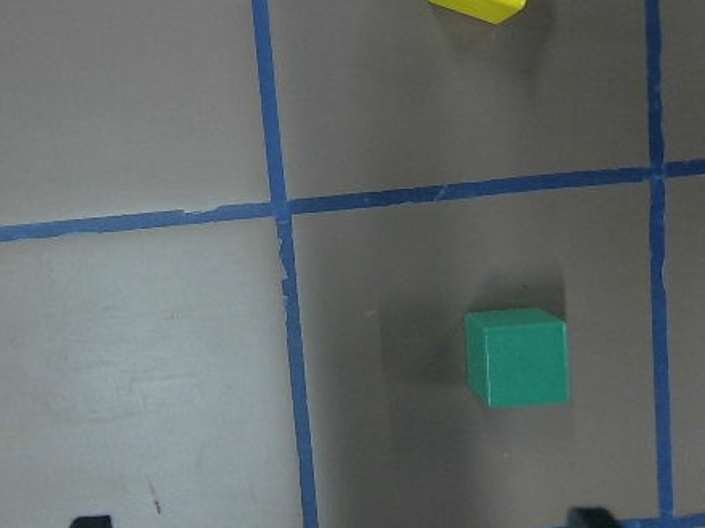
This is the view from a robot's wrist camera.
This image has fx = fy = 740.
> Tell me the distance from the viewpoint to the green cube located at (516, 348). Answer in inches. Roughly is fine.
~17 in.
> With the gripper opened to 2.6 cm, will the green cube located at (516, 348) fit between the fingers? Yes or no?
No.
